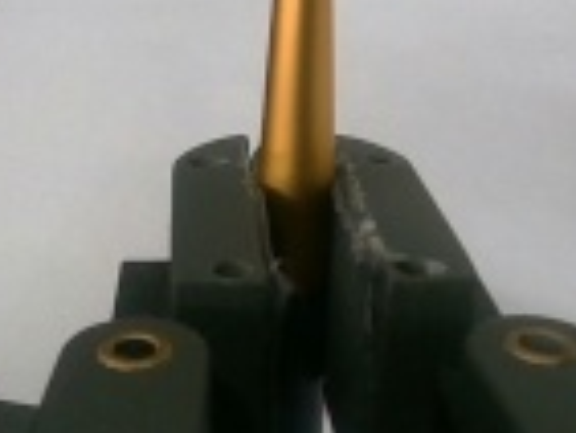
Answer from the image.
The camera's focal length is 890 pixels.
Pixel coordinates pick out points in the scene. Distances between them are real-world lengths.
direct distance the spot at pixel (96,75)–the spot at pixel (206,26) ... 2.3in
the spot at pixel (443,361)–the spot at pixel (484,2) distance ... 6.7in
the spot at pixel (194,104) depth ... 11.5in
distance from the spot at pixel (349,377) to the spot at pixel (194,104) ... 8.4in
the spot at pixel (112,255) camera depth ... 11.2in
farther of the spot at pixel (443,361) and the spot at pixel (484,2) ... the spot at pixel (484,2)
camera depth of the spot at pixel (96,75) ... 13.4in
